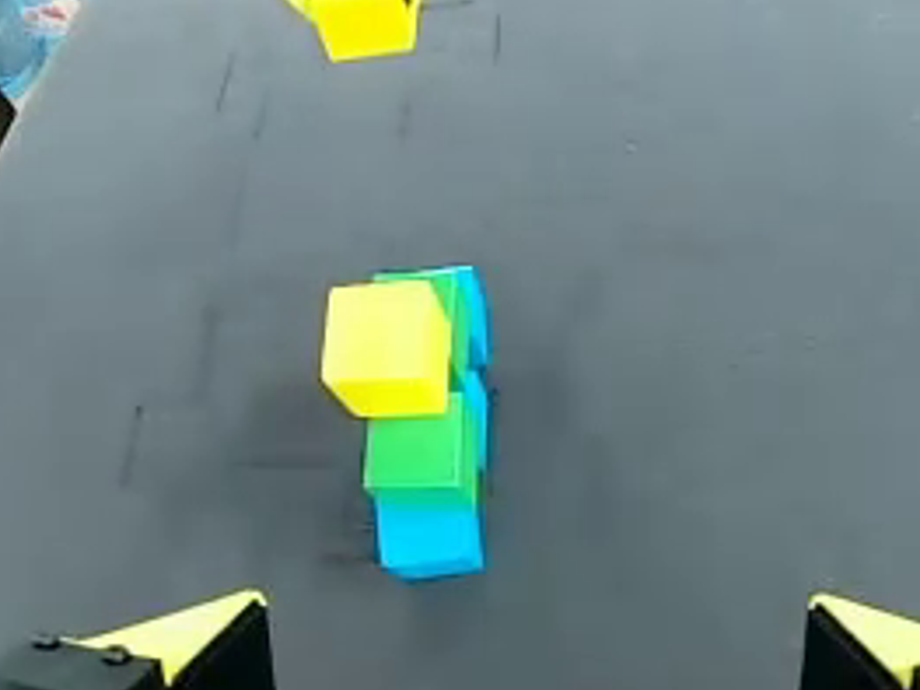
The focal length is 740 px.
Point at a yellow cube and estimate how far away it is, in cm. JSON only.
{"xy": [386, 341], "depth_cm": 20.3}
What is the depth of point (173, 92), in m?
0.391
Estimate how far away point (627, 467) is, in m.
0.270
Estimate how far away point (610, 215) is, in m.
0.319
